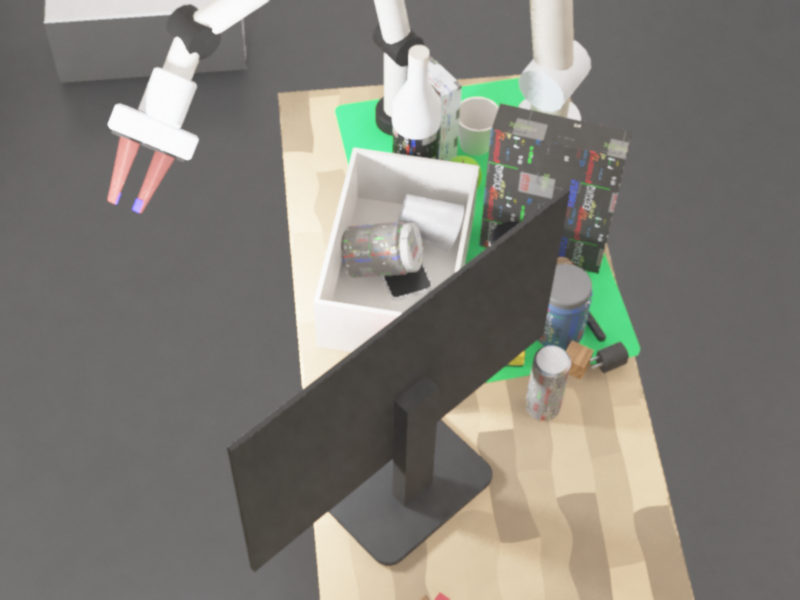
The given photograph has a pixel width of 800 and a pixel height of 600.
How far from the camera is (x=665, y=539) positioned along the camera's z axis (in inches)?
74.87

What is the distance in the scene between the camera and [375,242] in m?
2.067

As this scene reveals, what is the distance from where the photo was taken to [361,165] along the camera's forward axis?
216.1 cm

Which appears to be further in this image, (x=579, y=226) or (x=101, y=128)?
(x=101, y=128)

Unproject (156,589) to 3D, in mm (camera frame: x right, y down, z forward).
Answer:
(-493, 586, 2738)

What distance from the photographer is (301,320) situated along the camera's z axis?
6.889 ft

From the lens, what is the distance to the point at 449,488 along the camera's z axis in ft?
6.334

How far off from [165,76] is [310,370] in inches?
19.18

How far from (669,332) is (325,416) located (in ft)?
5.494

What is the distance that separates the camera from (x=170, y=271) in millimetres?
3179

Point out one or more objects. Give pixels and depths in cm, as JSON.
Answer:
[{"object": "jar", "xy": [567, 307], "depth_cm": 197.5}, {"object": "can", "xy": [547, 382], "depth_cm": 191.0}]

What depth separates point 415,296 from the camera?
83.55 inches

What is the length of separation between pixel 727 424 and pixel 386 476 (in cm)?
126.6

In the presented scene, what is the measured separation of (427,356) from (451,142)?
2.125 ft

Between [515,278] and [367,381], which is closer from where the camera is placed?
[367,381]

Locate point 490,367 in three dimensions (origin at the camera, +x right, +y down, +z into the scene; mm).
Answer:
(126, 94, 1878)

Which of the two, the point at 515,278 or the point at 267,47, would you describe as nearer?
the point at 515,278

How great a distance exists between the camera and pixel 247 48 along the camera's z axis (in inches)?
141.23
